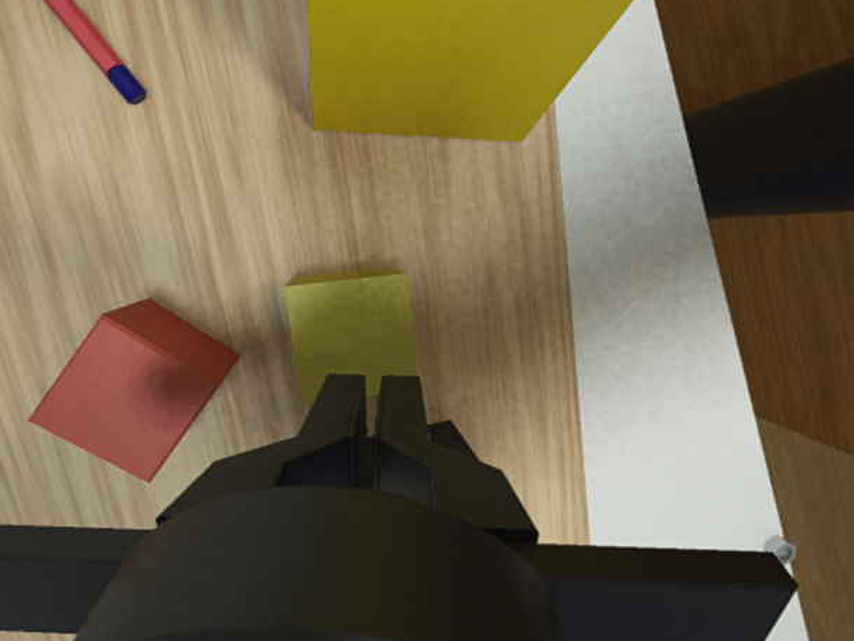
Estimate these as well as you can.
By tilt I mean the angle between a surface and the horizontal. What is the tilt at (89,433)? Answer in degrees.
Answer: 0
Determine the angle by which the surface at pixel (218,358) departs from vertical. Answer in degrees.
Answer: 0
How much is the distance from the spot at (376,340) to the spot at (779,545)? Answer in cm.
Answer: 26
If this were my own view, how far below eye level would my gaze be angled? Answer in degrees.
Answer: 74
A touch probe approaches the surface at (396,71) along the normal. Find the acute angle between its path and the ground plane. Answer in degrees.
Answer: 19
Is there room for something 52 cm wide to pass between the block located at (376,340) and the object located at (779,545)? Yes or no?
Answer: No.
